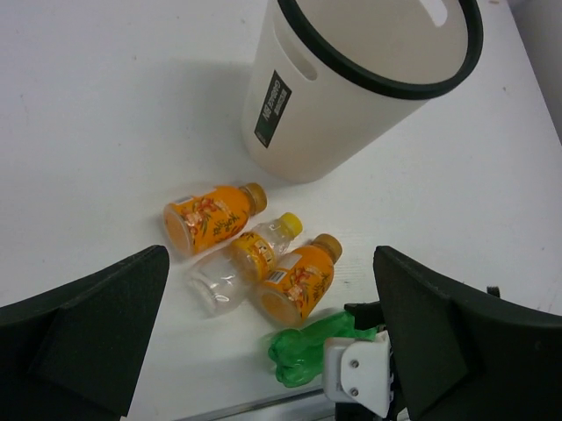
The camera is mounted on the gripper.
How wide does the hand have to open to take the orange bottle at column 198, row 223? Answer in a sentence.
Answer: That'd be about 5 centimeters.
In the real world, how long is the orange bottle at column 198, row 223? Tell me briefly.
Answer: Best guess, 12 centimeters.
